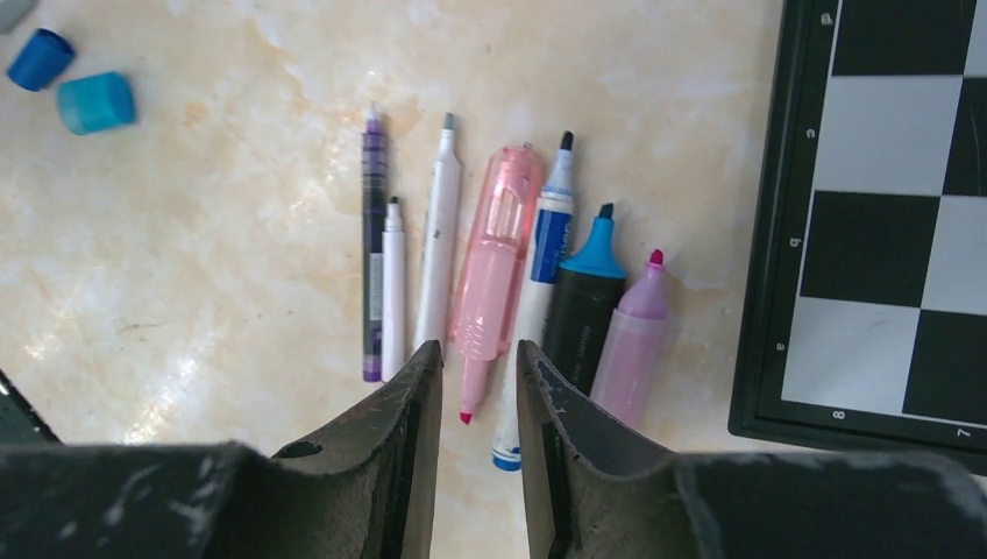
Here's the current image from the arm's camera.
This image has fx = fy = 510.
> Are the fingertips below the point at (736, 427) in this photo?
no
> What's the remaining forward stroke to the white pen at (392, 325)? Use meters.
~0.049 meters
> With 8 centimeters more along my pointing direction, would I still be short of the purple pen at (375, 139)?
yes
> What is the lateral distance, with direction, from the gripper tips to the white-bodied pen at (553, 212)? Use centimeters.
2.7 centimeters to the right
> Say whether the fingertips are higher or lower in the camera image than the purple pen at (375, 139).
lower
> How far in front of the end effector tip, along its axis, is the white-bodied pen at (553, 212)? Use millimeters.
~65 millimeters
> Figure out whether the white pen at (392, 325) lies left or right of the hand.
left
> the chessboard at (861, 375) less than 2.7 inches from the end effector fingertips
no
